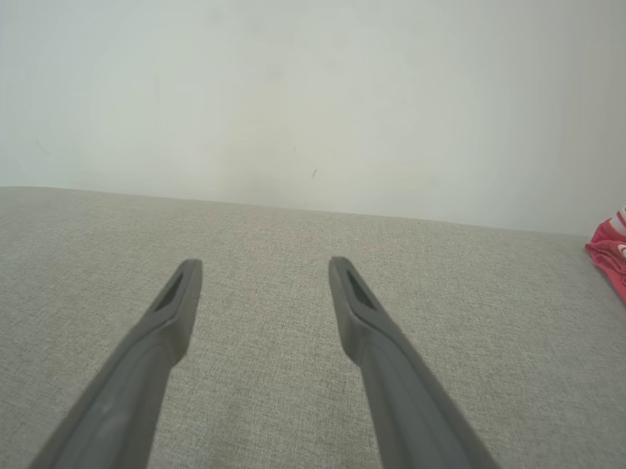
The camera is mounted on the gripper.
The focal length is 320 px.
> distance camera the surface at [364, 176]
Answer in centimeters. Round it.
52 cm
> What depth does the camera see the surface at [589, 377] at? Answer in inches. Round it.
7 in
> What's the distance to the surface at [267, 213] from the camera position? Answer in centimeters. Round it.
37 cm
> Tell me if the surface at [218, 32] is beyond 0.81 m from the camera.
nope
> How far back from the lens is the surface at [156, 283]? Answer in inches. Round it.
9 in
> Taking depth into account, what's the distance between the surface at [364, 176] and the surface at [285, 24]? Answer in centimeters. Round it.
24 cm
